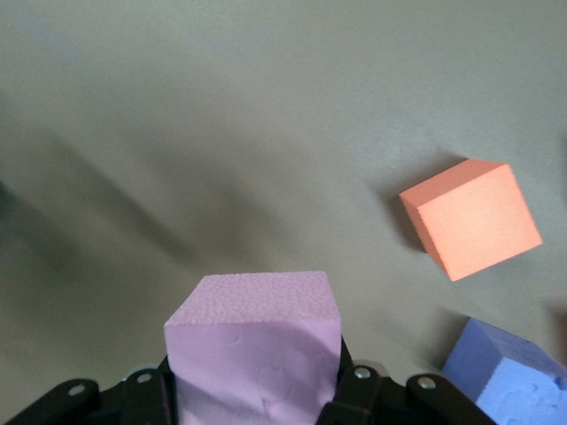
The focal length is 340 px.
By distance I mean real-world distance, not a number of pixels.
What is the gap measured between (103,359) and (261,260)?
0.653ft

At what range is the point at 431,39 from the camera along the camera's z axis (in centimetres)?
25.8

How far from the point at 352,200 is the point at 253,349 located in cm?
19.8

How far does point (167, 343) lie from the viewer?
0.368ft

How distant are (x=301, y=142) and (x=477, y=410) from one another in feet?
0.74

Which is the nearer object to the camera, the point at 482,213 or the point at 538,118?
the point at 482,213

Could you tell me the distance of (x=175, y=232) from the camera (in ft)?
1.01

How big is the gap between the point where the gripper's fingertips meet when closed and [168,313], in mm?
195

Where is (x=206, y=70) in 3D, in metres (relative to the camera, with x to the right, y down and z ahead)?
(-0.064, -0.117, 0.279)

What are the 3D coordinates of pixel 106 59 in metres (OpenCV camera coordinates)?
(-0.150, -0.129, 0.285)

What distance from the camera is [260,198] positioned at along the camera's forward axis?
0.29 metres

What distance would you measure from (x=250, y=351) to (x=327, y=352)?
0.03m

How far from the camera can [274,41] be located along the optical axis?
0.27 m

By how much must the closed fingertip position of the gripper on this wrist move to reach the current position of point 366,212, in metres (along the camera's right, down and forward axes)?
(0.079, -0.061, 0.124)

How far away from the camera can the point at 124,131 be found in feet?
0.97

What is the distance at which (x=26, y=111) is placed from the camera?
30.1cm

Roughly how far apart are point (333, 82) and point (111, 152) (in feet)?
0.66

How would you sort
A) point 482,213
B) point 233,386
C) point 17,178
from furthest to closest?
point 17,178 → point 482,213 → point 233,386

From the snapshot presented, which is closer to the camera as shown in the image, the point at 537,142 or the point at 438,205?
the point at 438,205

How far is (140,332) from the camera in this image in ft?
1.09

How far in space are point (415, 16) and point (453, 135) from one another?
0.311 ft

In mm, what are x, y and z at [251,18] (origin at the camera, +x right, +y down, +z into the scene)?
(-27, -154, 268)

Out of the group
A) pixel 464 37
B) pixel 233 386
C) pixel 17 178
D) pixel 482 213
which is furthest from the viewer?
pixel 17 178

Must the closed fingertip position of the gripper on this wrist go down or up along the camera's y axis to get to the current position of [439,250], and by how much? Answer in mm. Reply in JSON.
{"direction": "up", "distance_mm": 35}

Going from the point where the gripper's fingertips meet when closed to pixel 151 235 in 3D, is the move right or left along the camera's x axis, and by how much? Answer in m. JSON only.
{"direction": "left", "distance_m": 0.111}

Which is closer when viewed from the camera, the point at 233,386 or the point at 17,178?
the point at 233,386

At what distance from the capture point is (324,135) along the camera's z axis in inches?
11.03
